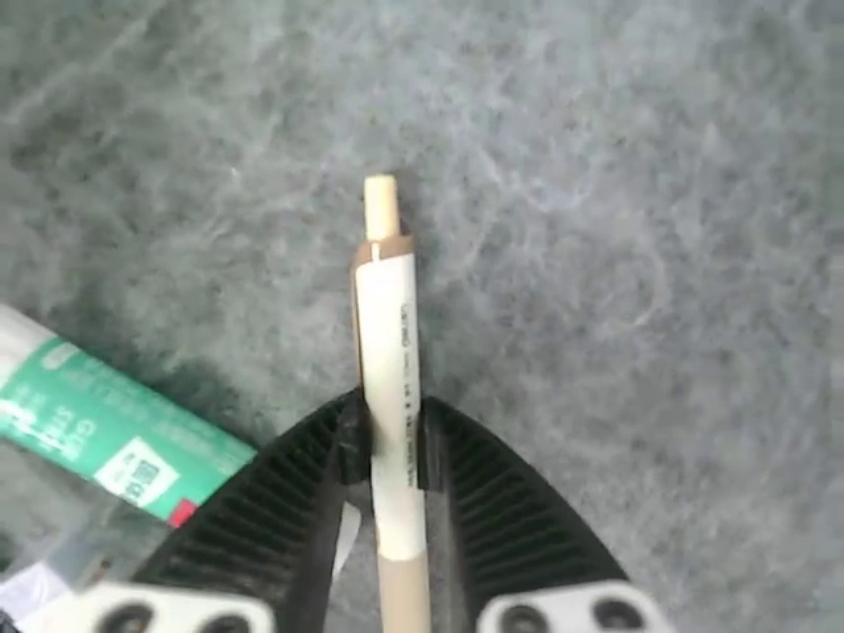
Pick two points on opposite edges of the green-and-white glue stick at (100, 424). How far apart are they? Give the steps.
Physical span ≈ 2.2 cm
Edge pixels: (73, 472), (128, 377)
Span in pixels = sqrt((128 - 73)^2 + (472 - 377)^2) = 110 px
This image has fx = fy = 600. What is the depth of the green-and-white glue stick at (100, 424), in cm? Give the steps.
Depth = focal length * physical span / span in pixels = 600 * 2.2 / 110 = 12.0 cm
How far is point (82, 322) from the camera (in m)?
0.13
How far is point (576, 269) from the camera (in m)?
0.13
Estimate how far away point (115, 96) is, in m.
0.12
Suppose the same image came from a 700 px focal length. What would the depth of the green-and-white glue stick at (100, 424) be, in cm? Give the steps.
Depth = focal length * physical span / span in pixels = 700 * 2.2 / 110 = 14.0 cm
